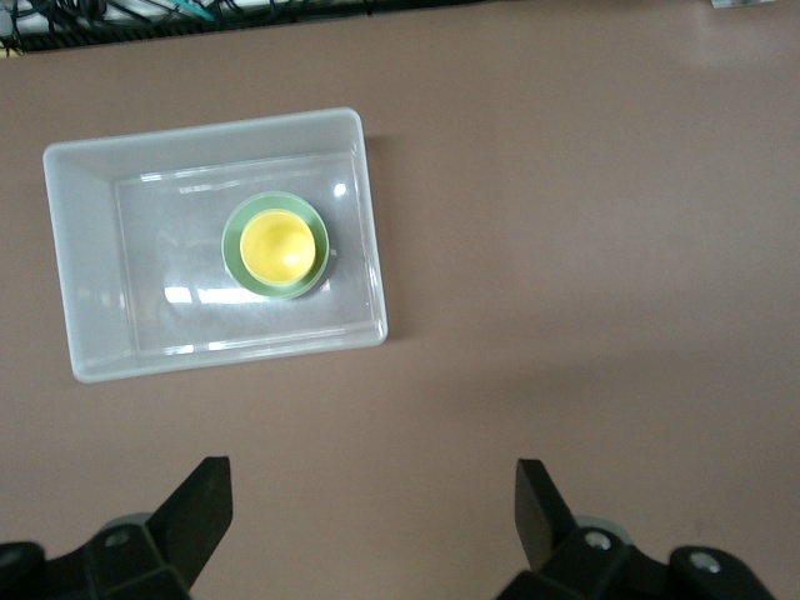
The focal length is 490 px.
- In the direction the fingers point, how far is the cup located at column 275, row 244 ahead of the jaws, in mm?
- 397 millimetres.
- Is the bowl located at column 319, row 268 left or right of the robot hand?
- Left.
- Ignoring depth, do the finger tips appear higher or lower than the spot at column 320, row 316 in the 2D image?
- Lower.
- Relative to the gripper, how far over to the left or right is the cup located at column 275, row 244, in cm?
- Left by 14 centimetres.
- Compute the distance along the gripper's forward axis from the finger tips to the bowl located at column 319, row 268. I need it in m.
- 0.41 metres.
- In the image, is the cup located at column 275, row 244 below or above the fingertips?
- Above.
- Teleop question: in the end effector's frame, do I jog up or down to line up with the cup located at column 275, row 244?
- Up.
